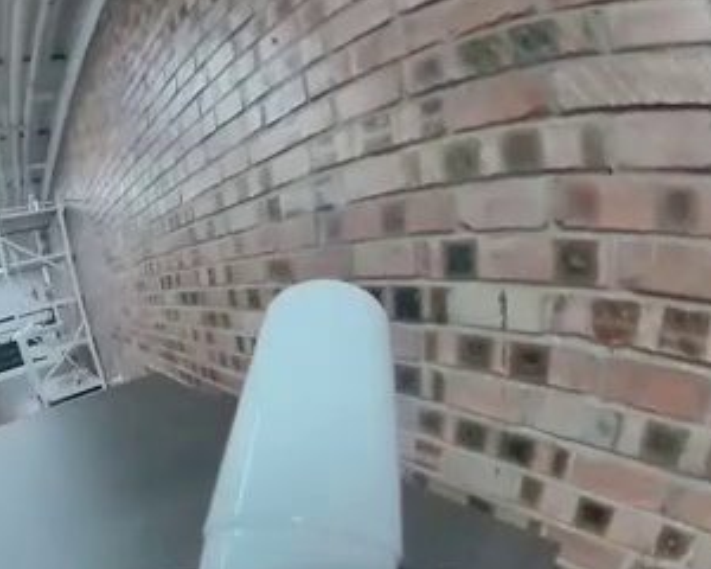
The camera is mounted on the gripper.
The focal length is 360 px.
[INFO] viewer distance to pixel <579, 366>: 0.380 m
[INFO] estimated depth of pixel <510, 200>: 0.420 m
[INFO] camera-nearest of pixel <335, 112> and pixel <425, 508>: pixel <425, 508>
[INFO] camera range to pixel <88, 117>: 1.610 m
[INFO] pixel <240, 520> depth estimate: 0.068 m
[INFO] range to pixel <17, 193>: 3.423 m
